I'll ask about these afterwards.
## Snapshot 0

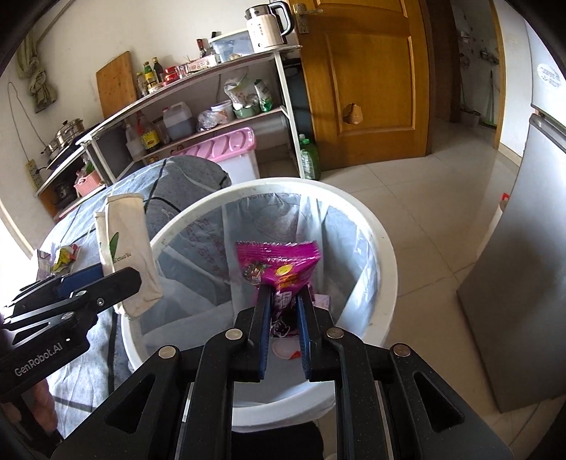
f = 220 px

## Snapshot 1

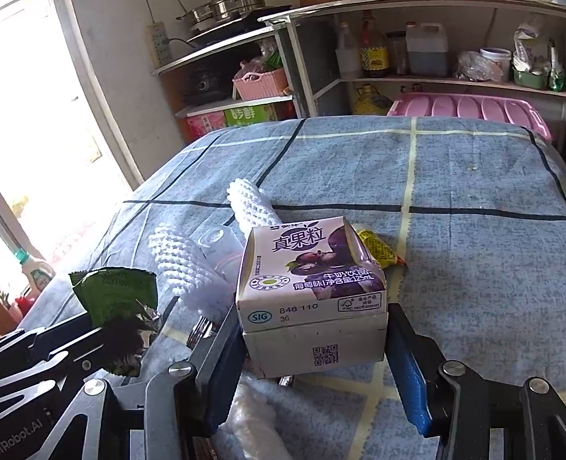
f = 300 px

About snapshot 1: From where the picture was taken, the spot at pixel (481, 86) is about 82.9cm away.
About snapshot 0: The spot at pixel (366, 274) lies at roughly 16.4cm from the camera.
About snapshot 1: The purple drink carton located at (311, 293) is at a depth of 9.4cm.
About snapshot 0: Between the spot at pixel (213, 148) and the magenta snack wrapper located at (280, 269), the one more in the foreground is the magenta snack wrapper located at (280, 269).
